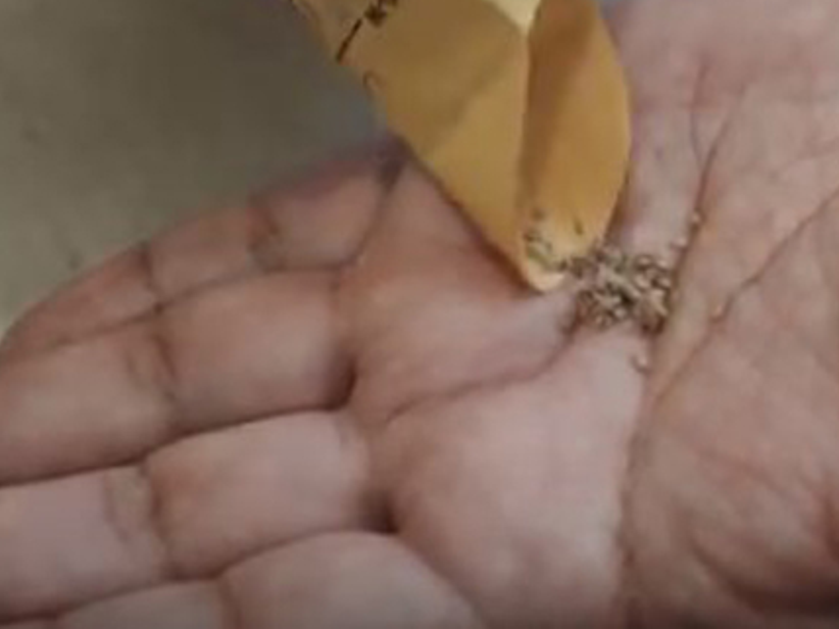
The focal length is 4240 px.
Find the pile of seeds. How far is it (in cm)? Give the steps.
Location: (622, 290)
Endpoints: (571, 279), (671, 300)
Apparent size = √((671 - 571)² + (300 - 279)²) = 102 px
Real size ≈ 1.3 cm
Distance = focal length · real size / apparent size = 4240 · 1.3 / 102 = 54.0 cm
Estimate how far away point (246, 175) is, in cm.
59.8
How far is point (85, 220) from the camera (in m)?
0.598
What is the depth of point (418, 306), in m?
0.543
